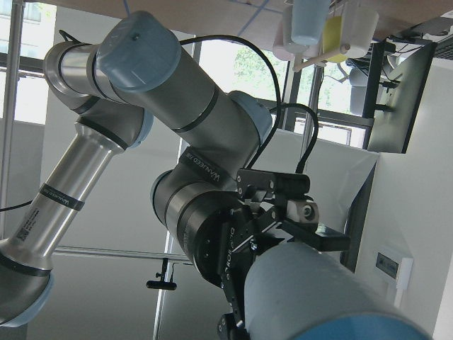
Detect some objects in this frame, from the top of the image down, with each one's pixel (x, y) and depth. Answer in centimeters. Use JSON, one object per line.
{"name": "white cup", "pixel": [359, 23], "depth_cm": 67.8}
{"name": "yellow cup", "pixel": [332, 32], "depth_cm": 74.0}
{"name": "white cup", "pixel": [313, 51], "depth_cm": 87.1}
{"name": "black monitor", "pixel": [396, 112], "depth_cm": 106.4}
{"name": "white wall control box", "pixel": [393, 266], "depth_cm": 250.8}

